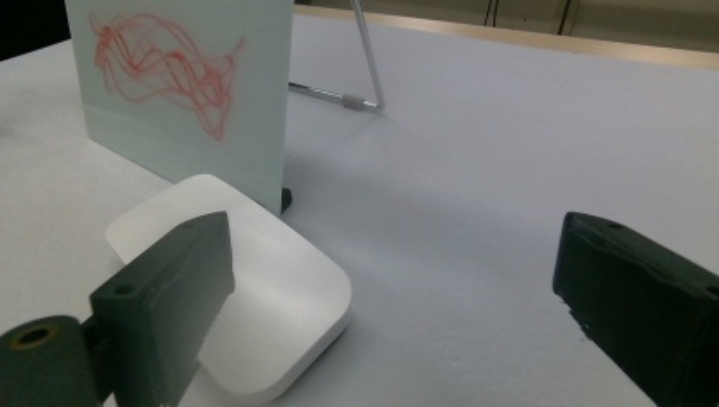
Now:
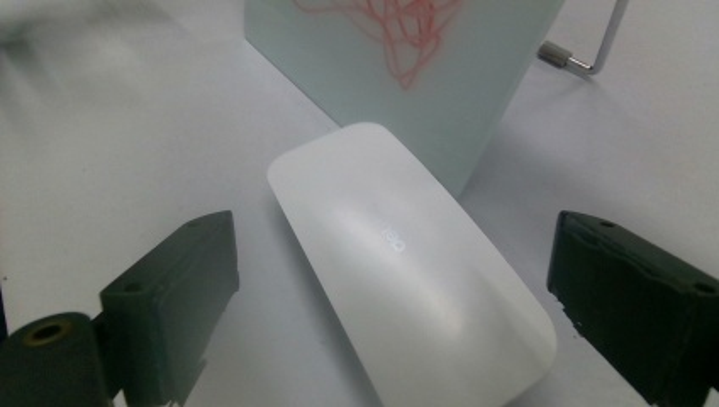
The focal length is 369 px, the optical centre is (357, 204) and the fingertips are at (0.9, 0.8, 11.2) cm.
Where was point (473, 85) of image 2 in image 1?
[260, 122]
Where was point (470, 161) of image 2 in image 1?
[276, 180]
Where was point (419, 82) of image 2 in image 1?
[227, 132]
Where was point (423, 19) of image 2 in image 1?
[215, 85]
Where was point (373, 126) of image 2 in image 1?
[201, 176]
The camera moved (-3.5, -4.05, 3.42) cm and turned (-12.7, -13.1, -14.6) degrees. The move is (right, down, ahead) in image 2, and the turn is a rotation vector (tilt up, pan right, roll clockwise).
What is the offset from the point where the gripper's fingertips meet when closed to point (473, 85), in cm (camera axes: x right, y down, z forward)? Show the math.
Same point in image 1: (260, 122)
Lens distortion: small
Without the rotation = (260, 122) rotated by (12.7, 13.1, 14.6) degrees = (377, 22)
Disparity in x = 377 − 473 = -96 px
Pixels from centre = 377 − 357 = 20 px
Depth = (focal length × move right − pixels from centre × move ahead) ÷ disparity = (369 × (-3.5) − 20 × 3.42) ÷ (-96) = (-1291.5 − 68.4) ÷ (-96) = -1359.9 ÷ (-96) = 14.2 cm
Right of the camera = (x − centre x) × depth ÷ focal length = (473 − 357) × 14.2 ÷ 369 = 4.5 cm
Down from the camera = (y − centre y) × depth ÷ focal length = (85 − 204) × 14.2 ÷ 369 = -4.6 cm
Offset = (right, down, depth) − fingertips = (4.5, -4.6, 14.2) − (0.9, 0.8, 11.2) = (3.6, -5.4, 3.0) cm
Would the fingertips close on that exact spot? no
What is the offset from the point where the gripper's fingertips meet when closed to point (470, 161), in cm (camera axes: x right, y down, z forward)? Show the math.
Same point in image 1: (276, 180)
Lens distortion: small
Without the rotation = (276, 180) rotated by (12.7, 13.1, 14.6) degrees = (379, 88)
Disparity in x = 379 − 470 = -91 px
Pixels from centre = 379 − 357 = 22 px
Depth = (focal length × move right − pixels from centre × move ahead) ÷ disparity = (369 × (-3.5) − 22 × 3.42) ÷ (-91) = (-1291.5 − 75.24) ÷ (-91) = -1366.74 ÷ (-91) = 15.0 cm
Right of the camera = (x − centre x) × depth ÷ focal length = (470 − 357) × 15.0 ÷ 369 = 4.6 cm
Down from the camera = (y − centre y) × depth ÷ focal length = (161 − 204) × 15.0 ÷ 369 = -1.7 cm
Offset = (right, down, depth) − fingertips = (4.6, -1.7, 15.0) − (0.9, 0.8, 11.2) = (3.7, -2.5, 3.8) cm
Would the fingertips close on that exact spot? no
